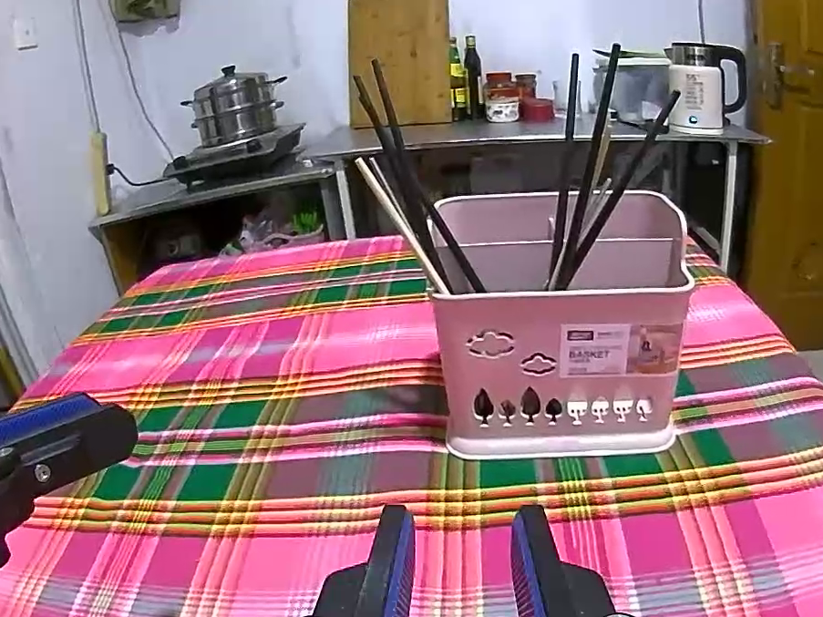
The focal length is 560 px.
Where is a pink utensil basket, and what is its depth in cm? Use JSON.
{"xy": [575, 370], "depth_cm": 31.7}
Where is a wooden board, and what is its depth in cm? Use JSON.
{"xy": [403, 29], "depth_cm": 144.8}
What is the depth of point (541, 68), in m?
1.545
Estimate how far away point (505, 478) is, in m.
0.334
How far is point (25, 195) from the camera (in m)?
1.040
